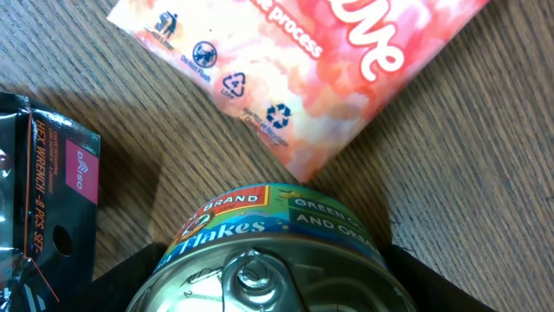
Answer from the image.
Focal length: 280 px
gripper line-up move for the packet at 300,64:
right: 0.5 centimeters; up: 6.5 centimeters
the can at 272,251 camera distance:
6.0 centimeters
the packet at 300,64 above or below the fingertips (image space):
above
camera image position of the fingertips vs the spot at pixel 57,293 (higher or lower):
higher
